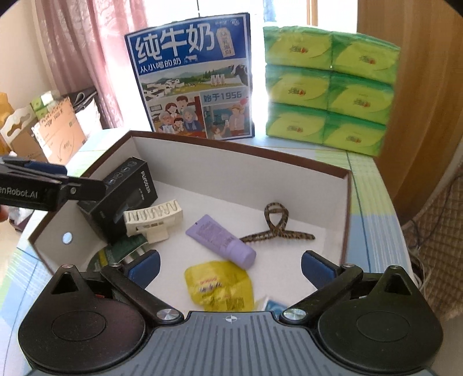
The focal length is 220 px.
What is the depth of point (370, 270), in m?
0.241
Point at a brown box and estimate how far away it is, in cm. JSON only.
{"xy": [60, 136], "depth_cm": 88.0}
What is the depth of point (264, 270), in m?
0.263
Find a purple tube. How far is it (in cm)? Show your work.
Position in the image: (206, 231)
Opposite edges: (216, 253), (229, 232)
Size in the image = √((229 - 216)² + (253 - 232)²) = 25 px
True size ≈ 3.2 cm
Distance = focal length · true size / size in the image = 220 · 3.2 / 25 = 28.2 cm
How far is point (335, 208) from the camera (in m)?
0.254
